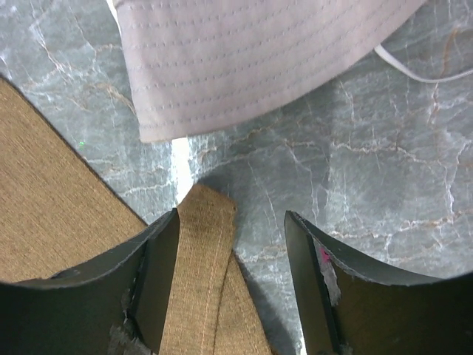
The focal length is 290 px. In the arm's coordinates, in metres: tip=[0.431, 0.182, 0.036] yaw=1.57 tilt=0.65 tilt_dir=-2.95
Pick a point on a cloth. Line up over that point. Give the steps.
Cloth: pixel (212, 64)
Where the gripper would land: (235, 208)
Error right in the image ≈ -0.005 m
Error up in the image ≈ 0.072 m
Image right, in the arm's axes = (cos(yaw), sin(yaw)) = (cos(1.57), sin(1.57)) = (0.001, 1.000)
Image up, in the arm's axes = (-sin(yaw), cos(yaw)) = (-1.000, 0.001)
Move = error right × image right + error up × image up = -0.005 × (0.001, 1.000) + 0.072 × (-1.000, 0.001) = (-0.072, -0.005) m
New position = tip + move = (0.431, 0.182) + (-0.072, -0.005) = (0.359, 0.177) m
Length of the move = √((-0.072)² + (-0.005)²) = 0.072 m
Lined up before the move (within 0.02 m)? 0.072 ≥ 0.02, so no
